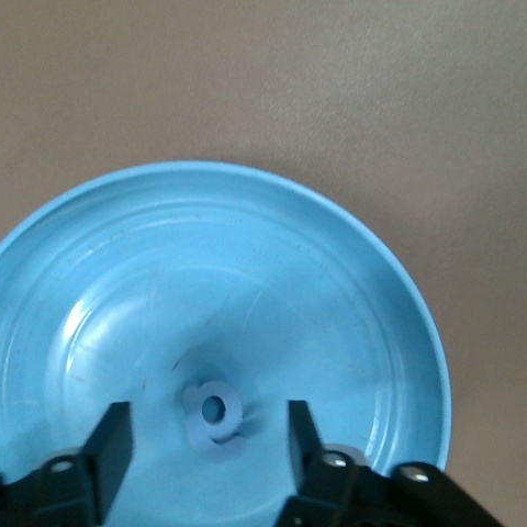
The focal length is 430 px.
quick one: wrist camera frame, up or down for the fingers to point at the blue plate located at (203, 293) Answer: Up
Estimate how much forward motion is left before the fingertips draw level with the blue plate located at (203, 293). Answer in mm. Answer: About 19 millimetres
